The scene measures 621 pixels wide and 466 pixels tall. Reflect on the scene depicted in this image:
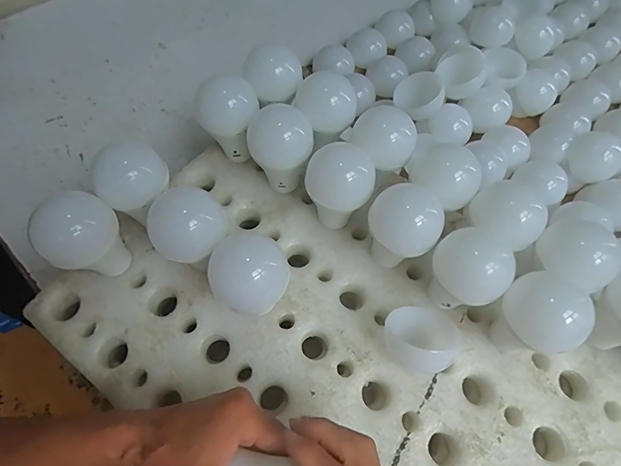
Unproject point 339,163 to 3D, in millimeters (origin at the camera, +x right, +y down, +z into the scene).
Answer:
(27, -64, 369)

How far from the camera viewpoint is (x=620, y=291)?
33.9 cm

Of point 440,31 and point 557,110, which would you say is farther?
point 440,31

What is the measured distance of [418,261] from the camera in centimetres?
41.8

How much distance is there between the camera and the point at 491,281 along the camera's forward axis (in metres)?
0.332

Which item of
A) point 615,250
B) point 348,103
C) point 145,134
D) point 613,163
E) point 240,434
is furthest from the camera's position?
point 145,134

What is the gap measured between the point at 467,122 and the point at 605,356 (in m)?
0.326

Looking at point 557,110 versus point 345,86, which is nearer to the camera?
point 345,86

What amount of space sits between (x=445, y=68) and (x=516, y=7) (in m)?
0.228

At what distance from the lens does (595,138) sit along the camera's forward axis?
51.7 cm

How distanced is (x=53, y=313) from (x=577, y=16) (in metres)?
0.909

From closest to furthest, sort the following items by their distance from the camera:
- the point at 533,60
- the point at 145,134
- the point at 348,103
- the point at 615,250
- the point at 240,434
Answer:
the point at 240,434 < the point at 615,250 < the point at 348,103 < the point at 145,134 < the point at 533,60

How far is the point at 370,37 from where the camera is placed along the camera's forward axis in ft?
2.073

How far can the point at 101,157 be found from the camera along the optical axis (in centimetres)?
35.1

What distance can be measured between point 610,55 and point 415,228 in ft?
1.929

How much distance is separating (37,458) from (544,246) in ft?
1.389

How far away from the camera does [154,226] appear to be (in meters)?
0.337

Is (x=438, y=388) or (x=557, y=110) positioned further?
(x=557, y=110)

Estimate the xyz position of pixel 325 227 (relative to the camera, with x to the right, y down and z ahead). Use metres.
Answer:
(0.016, -0.006, 0.433)

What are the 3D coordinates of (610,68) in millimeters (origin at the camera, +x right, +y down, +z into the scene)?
(485, -265, 647)

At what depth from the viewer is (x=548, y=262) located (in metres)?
0.354

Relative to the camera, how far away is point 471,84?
545 millimetres

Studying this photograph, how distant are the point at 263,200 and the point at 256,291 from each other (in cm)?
15.0
